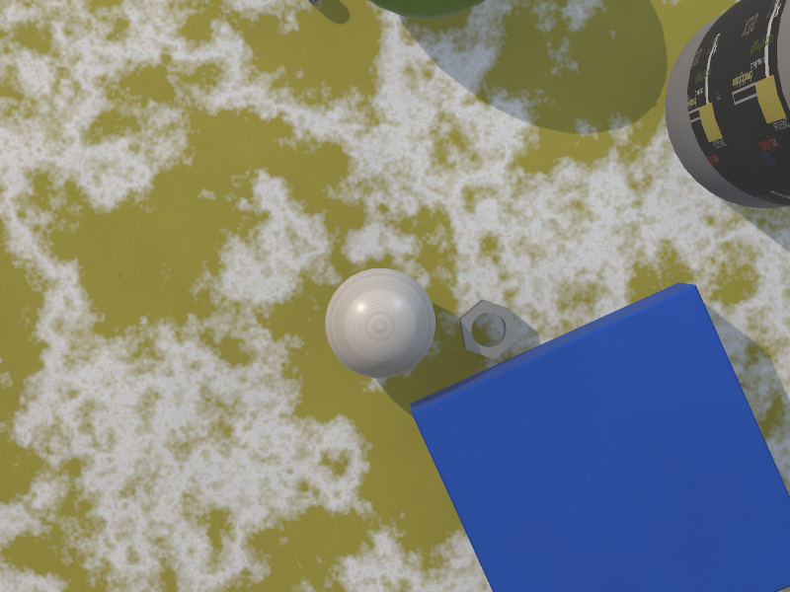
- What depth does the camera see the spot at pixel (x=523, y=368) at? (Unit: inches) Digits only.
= 19.1
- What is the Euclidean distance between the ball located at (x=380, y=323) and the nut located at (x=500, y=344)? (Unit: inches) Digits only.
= 2.1
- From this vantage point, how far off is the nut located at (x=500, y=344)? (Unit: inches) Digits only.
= 19.9
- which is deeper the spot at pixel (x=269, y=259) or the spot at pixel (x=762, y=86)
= spot at pixel (x=269, y=259)
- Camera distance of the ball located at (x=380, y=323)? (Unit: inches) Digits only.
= 18.7
